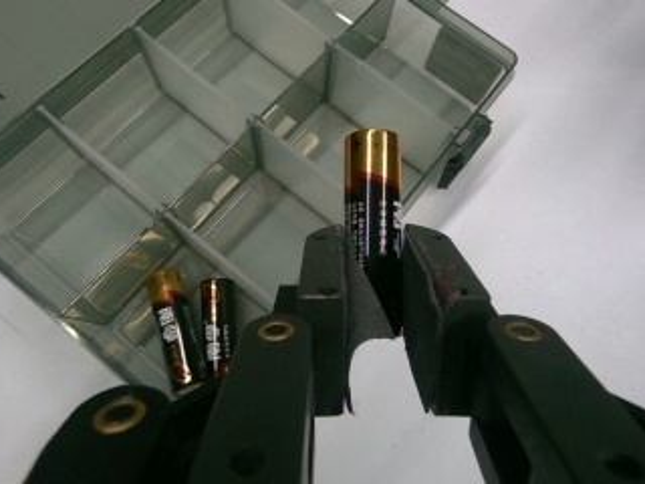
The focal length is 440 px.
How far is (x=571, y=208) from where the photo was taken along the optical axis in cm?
36.6

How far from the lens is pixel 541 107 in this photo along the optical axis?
0.398 metres

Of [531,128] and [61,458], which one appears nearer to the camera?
[61,458]

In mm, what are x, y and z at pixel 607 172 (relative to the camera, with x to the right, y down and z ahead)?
(253, -62, 381)

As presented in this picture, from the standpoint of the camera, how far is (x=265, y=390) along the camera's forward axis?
0.192ft

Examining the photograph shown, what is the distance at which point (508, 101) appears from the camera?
397 mm

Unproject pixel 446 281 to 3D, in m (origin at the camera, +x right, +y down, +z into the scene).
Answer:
(0.023, 0.007, 0.081)

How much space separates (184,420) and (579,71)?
0.480m

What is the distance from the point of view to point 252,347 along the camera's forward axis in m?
0.068

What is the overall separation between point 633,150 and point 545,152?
0.283 ft

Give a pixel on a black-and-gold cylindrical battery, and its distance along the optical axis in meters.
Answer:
[371,198], 0.120 meters

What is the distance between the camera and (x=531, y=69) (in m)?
0.410

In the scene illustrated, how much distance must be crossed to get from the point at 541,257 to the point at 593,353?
0.248 ft

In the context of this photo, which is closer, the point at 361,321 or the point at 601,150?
the point at 361,321

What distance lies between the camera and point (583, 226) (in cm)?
36.1

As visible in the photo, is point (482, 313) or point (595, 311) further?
point (595, 311)

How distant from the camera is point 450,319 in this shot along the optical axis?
0.075 metres

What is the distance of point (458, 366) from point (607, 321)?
30.5cm
